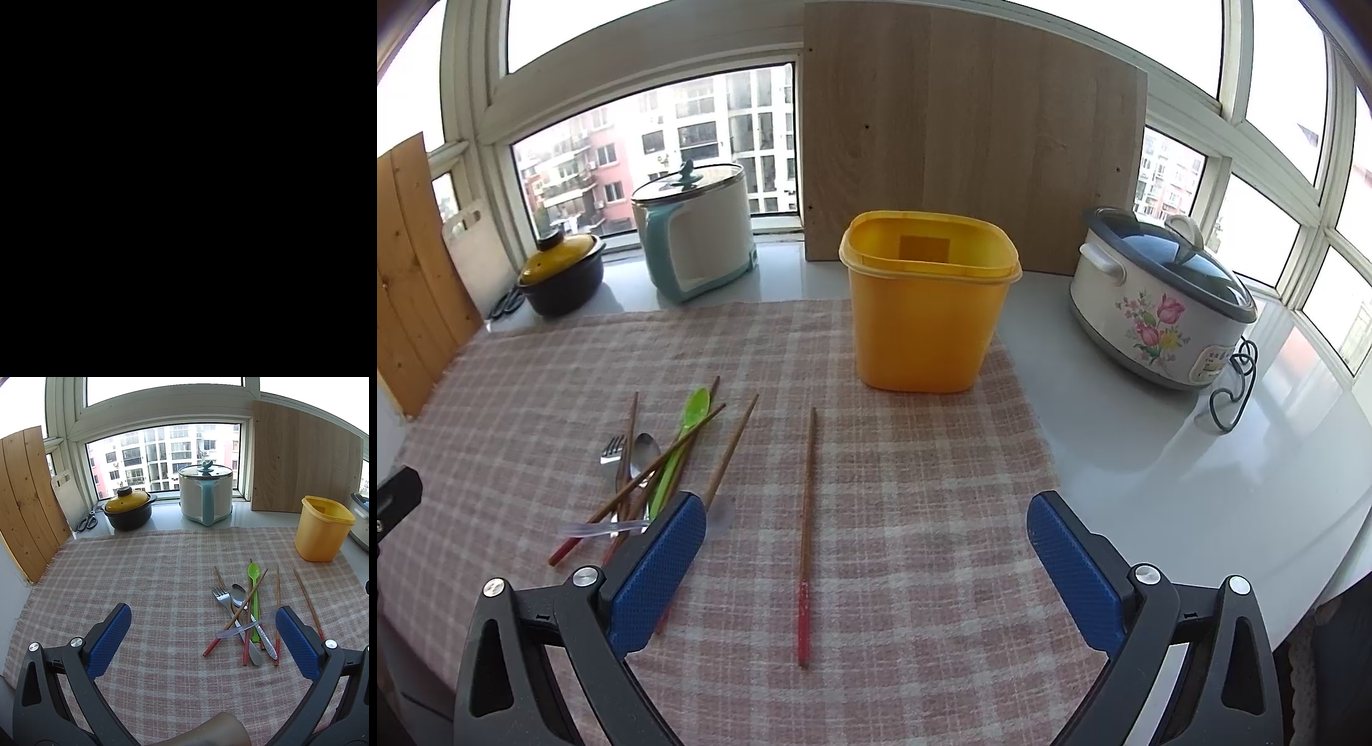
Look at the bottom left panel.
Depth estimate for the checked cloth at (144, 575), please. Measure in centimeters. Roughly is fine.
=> About 39 cm
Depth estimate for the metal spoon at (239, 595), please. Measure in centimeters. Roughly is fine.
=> About 32 cm
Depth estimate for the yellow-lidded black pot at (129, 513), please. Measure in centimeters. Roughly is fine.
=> About 48 cm
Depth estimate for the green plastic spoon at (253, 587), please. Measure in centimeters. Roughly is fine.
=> About 32 cm
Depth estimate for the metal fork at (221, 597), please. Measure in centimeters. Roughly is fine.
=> About 31 cm
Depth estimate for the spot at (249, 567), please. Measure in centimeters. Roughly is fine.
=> About 36 cm
